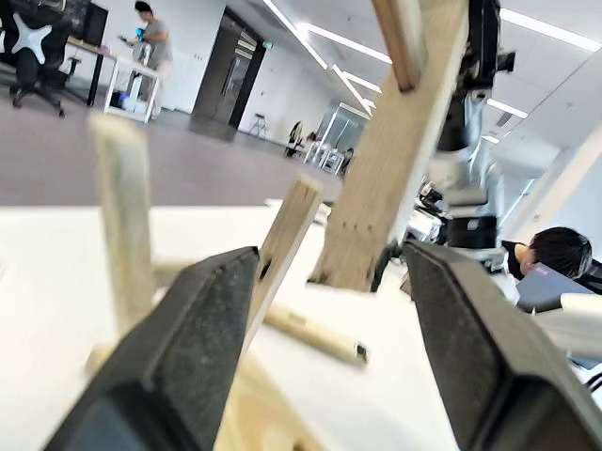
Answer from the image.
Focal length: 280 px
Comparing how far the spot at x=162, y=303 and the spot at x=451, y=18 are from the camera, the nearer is the spot at x=162, y=303.
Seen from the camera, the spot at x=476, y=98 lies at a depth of 241 mm.
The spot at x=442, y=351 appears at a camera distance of 71 mm.
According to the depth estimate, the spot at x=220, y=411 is 71 mm from the camera.
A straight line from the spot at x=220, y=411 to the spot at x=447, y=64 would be 190 mm long.
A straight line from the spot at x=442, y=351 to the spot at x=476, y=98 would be 247 mm long.
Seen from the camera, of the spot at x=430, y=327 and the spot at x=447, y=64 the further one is the spot at x=447, y=64.
